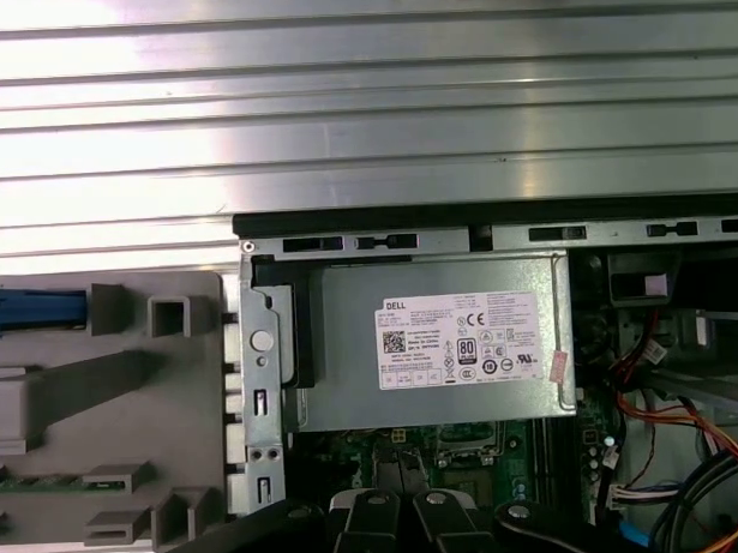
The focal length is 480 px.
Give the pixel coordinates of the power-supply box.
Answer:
(435, 341)

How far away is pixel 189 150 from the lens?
382mm

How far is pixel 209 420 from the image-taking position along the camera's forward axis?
37.0cm

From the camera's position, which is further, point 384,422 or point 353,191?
point 353,191

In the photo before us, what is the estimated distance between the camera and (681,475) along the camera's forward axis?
360mm

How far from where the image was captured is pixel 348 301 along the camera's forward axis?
222 millimetres

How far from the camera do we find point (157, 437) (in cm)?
36.8

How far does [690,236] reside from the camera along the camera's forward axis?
0.715 ft

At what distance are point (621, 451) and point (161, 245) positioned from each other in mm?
389

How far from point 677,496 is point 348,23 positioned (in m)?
0.42

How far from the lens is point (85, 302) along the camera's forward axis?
0.33 m

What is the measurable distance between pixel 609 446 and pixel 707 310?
131 mm

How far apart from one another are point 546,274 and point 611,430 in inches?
8.18

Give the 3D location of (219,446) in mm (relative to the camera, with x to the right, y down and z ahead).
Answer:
(-117, 133, 369)

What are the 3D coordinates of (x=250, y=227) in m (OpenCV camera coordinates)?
(-0.052, -0.022, 0.209)

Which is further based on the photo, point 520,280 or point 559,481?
point 559,481

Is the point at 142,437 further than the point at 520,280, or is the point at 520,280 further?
the point at 142,437

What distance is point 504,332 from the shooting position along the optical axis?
223 millimetres
